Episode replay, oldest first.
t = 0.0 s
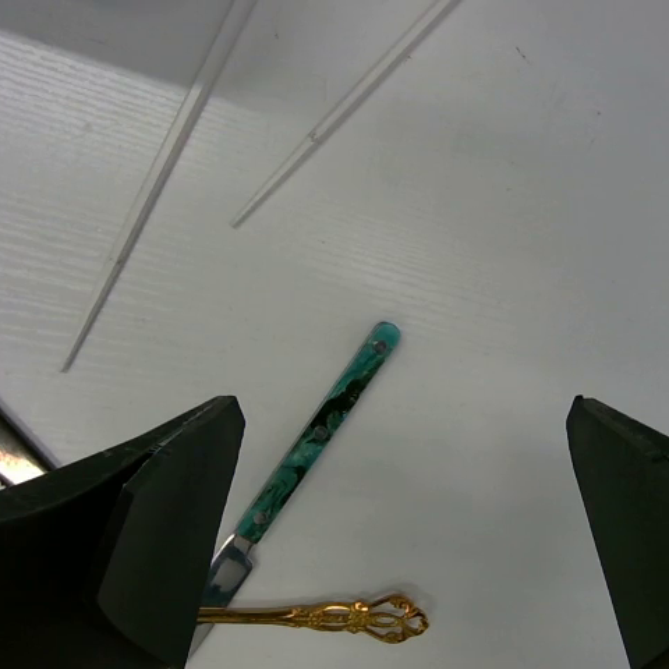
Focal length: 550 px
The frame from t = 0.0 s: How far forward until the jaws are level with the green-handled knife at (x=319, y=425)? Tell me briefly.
The green-handled knife at (x=319, y=425): 0.05 metres.
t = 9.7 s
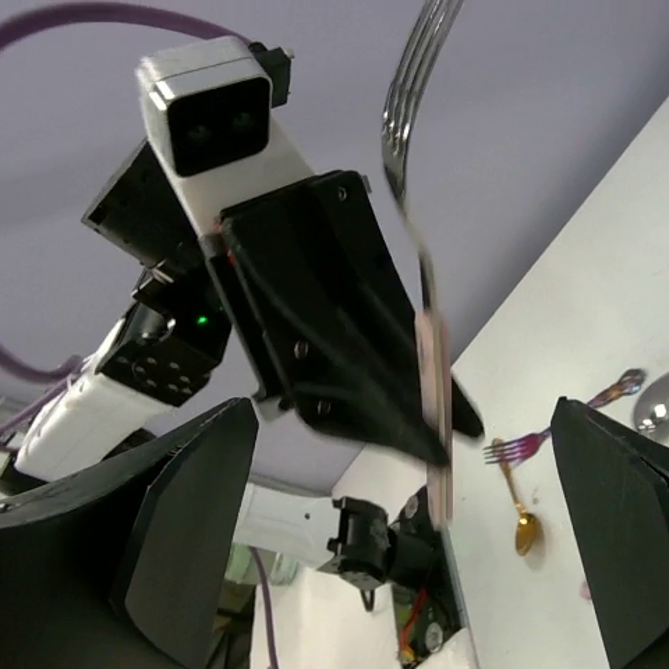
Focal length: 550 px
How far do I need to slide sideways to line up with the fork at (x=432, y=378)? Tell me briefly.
Close to 0.01 metres to the right.
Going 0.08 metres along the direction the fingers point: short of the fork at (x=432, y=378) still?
nope
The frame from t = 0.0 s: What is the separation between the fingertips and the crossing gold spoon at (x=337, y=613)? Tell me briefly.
0.16 metres.
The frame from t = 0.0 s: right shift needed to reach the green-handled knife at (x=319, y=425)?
nope
